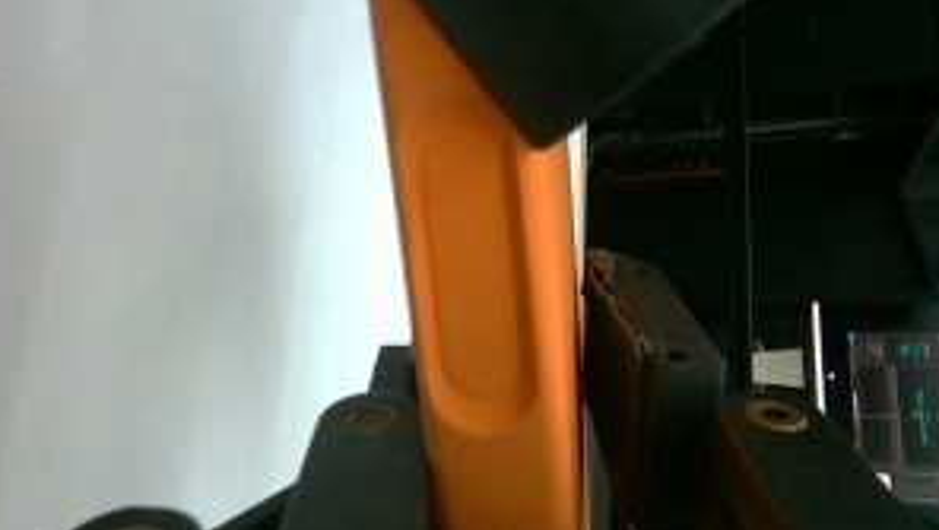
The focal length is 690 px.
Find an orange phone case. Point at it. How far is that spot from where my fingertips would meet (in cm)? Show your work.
Where the fingertips would meet: pixel (532, 309), depth ~ 11.2 cm
Orange phone case: pixel (480, 182), depth ~ 5.7 cm
Ahead = object depth - fingertip depth = 5.7 - 11.2 = -5.5 cm
Right of the fingertips ~ -0.9 cm
Down from the fingertips ~ -1.4 cm
Straight-line distance = sqrt(ahead**2 + right**2 + down**2) = sqrt((-5.5)**2 + (-0.9)**2 + (-1.4)**2) = 5.7 cm
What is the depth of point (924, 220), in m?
2.10
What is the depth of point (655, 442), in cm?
7.2
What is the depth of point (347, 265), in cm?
23.1
